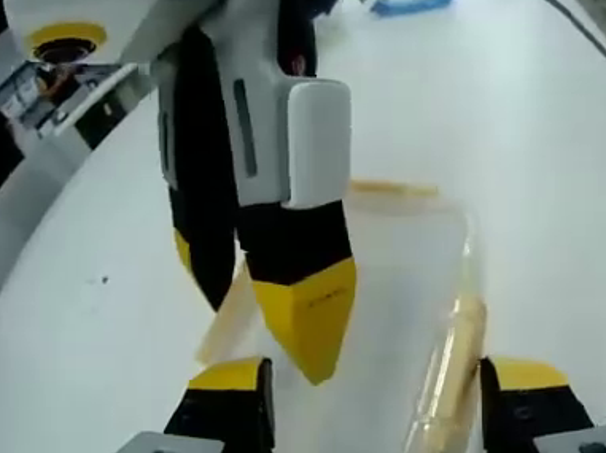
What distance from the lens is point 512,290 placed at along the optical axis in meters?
0.174

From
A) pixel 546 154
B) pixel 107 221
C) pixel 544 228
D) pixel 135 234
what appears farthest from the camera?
pixel 107 221

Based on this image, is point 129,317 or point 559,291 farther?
point 129,317

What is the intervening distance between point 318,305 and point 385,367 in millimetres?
109

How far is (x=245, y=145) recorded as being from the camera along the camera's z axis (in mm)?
90

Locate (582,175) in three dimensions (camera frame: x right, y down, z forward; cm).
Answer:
(21.1, -3.7, 19.1)

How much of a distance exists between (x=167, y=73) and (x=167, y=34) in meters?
0.032

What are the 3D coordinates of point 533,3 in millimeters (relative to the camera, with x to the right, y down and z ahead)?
(407, -421, 420)

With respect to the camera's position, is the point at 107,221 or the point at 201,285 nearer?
the point at 201,285

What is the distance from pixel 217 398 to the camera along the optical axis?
0.084m

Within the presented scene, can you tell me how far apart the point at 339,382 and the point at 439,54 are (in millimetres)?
419

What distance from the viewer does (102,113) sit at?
278.4cm

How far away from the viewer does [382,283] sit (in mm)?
220

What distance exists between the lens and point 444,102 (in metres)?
0.317

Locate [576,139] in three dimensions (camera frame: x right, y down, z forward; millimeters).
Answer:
(231, -74, 213)

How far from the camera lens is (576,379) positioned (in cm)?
12.3

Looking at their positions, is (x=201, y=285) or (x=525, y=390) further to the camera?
(x=201, y=285)

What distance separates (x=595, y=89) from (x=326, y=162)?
35.4 centimetres

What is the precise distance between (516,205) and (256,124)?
0.669 ft

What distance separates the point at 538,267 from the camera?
17.3cm

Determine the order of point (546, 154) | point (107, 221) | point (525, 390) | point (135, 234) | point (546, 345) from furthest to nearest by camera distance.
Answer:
point (107, 221)
point (135, 234)
point (546, 154)
point (546, 345)
point (525, 390)

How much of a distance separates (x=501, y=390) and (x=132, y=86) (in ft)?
10.564

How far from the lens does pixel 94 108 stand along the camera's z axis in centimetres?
267.8
